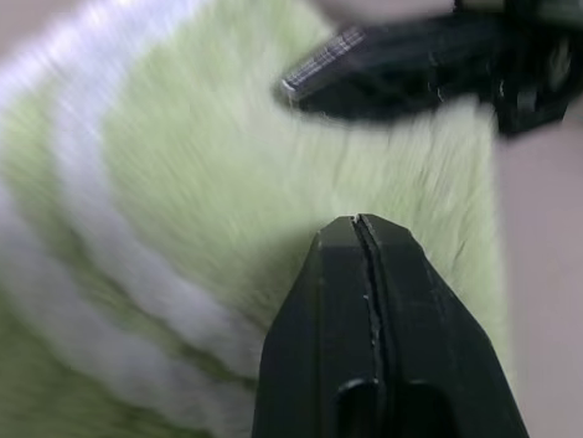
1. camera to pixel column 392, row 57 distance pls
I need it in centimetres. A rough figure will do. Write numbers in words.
thirteen centimetres
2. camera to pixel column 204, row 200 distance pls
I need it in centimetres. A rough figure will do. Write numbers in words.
ten centimetres
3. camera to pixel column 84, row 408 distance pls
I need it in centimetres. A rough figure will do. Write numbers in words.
eight centimetres
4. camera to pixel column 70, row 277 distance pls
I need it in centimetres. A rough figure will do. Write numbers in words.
nine centimetres
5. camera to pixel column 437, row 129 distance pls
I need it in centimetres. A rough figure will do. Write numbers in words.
fourteen centimetres
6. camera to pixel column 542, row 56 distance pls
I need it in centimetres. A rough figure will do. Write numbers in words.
fifteen centimetres
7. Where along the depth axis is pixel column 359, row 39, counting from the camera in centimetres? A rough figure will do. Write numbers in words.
thirteen centimetres
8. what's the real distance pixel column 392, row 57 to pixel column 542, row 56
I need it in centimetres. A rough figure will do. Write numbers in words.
five centimetres
